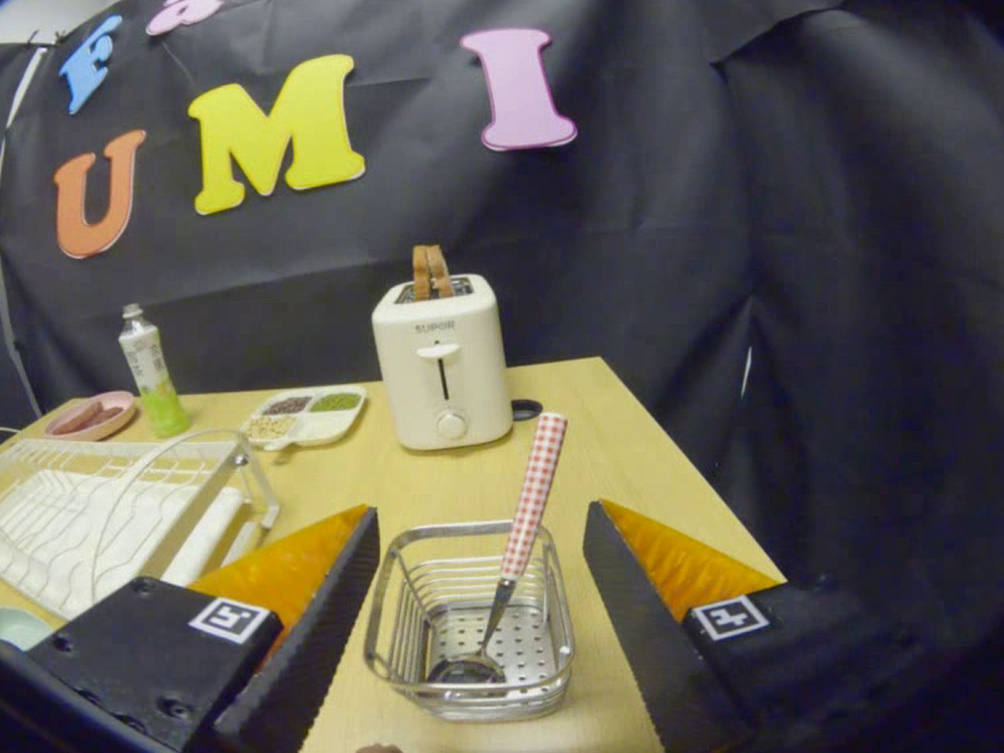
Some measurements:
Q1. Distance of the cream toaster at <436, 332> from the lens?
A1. Close to 14.9 in.

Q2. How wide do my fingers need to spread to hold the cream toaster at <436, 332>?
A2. roughly 4.5 in

